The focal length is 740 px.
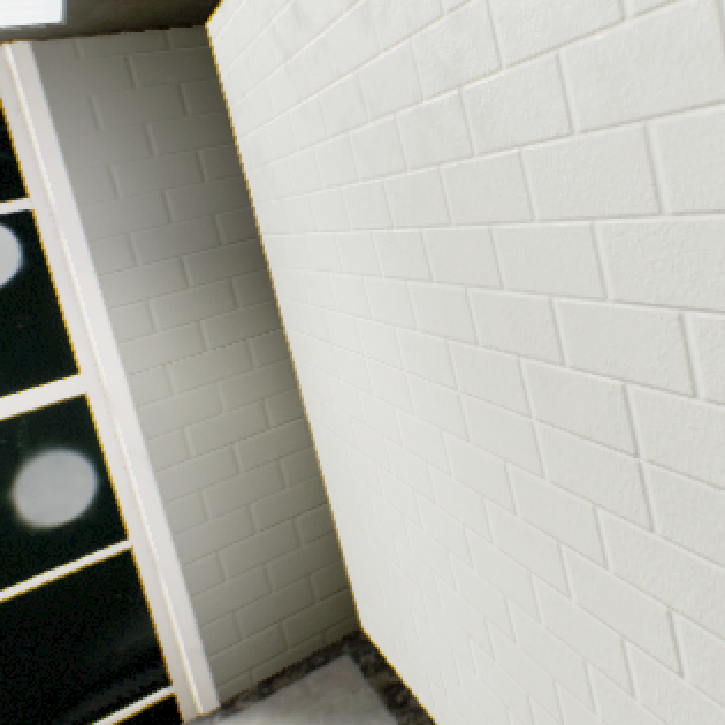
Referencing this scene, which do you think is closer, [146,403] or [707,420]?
[707,420]

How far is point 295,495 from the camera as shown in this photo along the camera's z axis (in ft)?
13.9

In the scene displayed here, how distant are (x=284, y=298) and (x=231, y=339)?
347mm

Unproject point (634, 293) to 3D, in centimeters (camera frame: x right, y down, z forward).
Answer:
(51, -13, 131)

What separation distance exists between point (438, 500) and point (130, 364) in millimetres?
1862

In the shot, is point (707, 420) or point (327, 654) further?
point (327, 654)

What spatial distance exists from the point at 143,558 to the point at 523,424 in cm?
283

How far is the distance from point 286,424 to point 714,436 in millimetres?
3083

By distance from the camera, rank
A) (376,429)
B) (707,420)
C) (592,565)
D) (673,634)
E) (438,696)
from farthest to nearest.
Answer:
(438,696) > (376,429) > (592,565) > (673,634) > (707,420)

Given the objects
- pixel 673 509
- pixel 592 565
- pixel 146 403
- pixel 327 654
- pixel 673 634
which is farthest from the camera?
pixel 327 654

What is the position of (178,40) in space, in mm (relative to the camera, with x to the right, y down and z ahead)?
(-901, -1610, 3662)

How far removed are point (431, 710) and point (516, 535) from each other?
181 centimetres

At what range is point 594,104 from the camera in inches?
48.5

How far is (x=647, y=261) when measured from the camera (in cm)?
125

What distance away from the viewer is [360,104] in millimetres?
2223

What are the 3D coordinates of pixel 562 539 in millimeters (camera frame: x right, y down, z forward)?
(516, 440, 1902)

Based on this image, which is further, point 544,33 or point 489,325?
point 489,325

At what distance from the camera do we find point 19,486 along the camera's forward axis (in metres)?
3.96

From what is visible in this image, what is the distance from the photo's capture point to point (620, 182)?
4.08ft

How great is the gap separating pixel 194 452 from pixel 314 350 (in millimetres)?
849

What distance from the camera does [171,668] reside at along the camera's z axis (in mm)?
4322

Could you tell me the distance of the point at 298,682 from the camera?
4.21m

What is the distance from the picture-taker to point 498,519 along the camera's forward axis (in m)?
2.24
